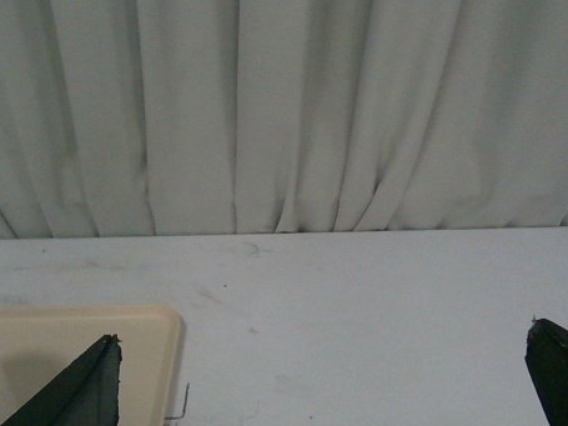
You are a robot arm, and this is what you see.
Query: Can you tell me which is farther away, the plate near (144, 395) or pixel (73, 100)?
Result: Pixel (73, 100).
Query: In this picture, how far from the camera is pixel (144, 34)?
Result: Roughly 45.4cm.
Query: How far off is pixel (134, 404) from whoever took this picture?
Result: Roughly 39.4cm.
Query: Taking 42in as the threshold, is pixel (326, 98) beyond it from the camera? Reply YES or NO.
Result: NO.
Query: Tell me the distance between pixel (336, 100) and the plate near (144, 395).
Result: Roughly 34.3cm.
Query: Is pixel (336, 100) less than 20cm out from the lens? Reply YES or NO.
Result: NO.
